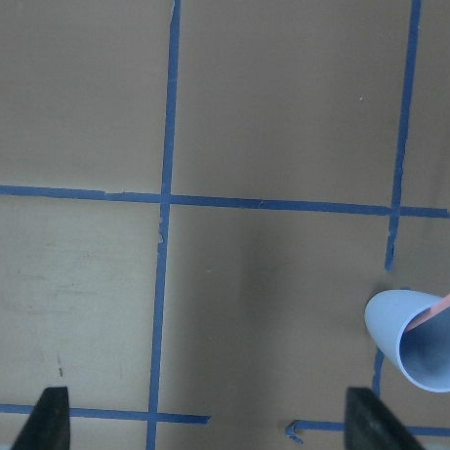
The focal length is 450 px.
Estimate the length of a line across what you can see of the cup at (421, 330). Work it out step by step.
Actual span ≈ 8.2 cm
Endpoints: (421, 293), (421, 388)
Span in the image = 388 − 293 = 95 px
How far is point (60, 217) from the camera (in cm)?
47.8
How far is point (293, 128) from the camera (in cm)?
46.7
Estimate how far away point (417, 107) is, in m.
0.46
